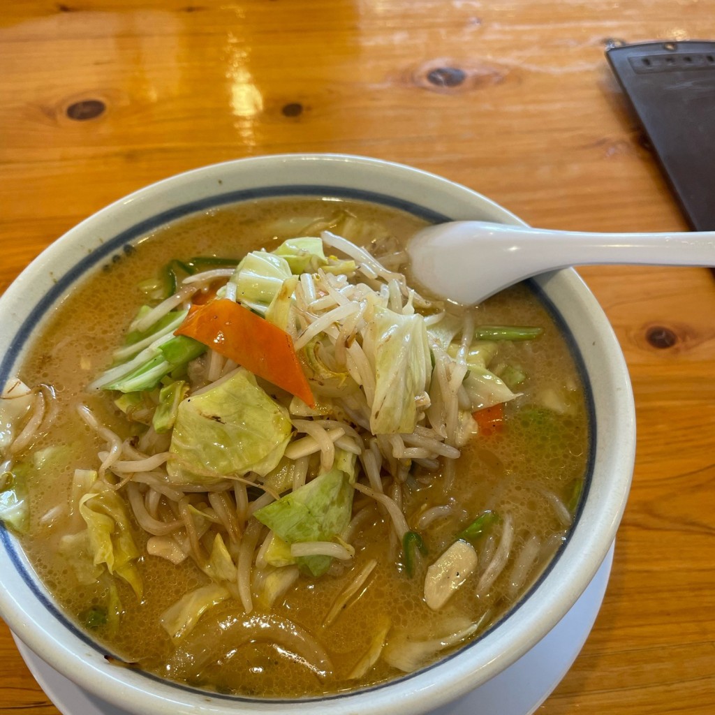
Question: Depth to the green cabbage piece at pixel (x=228, y=432), please. [millimetres] Roughly is fine.
Answer: about 265 mm

Question: Depth to the carrot slice at pixel (x=248, y=344), please. [millimetres] Roughly is fine.
Answer: about 271 mm

Question: Estimate the green cabbage piece at pixel (x=228, y=432)'s real width, not how big it looks in the image. [millimetres] Roughly is fine.
Answer: about 39 mm

Question: Figure out the length of the carrot slice at pixel (x=248, y=344). [millimetres] Roughly is fine.
Answer: about 48 mm

Question: Please determine how far apart the green cabbage piece at pixel (x=228, y=432) and the carrot slice at pixel (x=248, y=344) are. [millimetres] Roughly is fine.
Answer: about 28 mm

